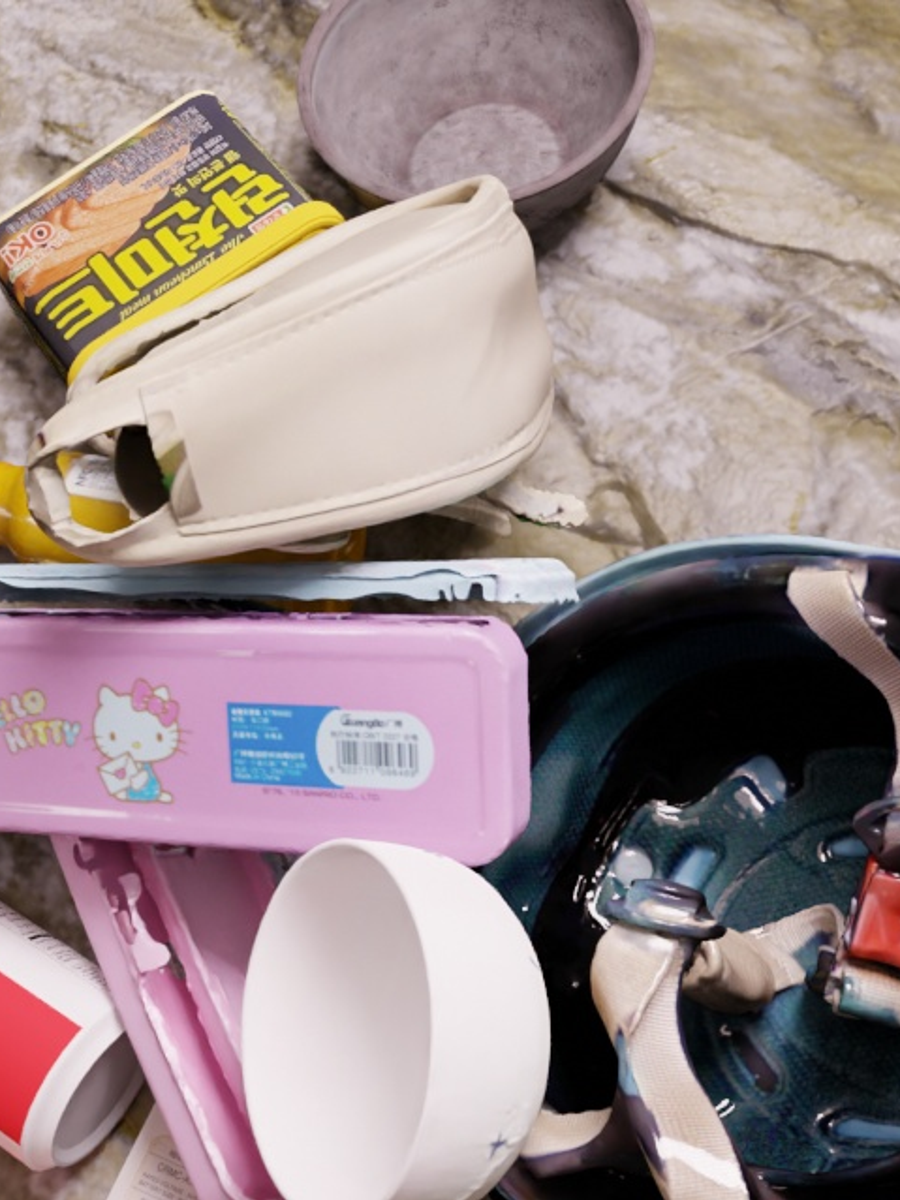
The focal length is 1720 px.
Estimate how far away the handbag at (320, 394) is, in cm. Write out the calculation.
Edge pixels: (28, 487), (544, 312)
Actual span ≈ 18.9 cm
Span in pixels = √((544 − 28)² + (487 − 312)²) = 545 px
Depth = focal length × actual span / span in pixels = 1720 × 18.9 / 545 = 59.6 cm
